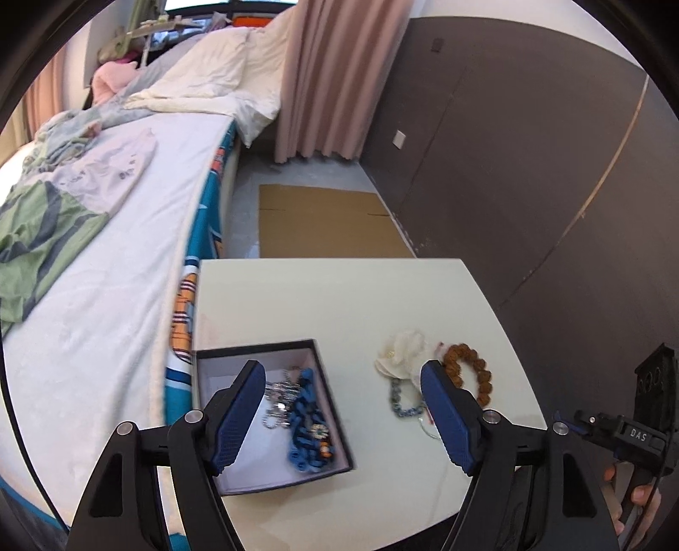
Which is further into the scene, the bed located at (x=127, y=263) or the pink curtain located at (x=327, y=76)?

The pink curtain is the more distant one.

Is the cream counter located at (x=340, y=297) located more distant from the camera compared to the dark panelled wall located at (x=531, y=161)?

no

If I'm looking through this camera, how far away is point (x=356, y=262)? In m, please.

Estimated at 0.388 m.

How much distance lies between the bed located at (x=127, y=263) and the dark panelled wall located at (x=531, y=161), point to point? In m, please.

About 0.998 m.

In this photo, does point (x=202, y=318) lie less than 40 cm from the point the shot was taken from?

yes

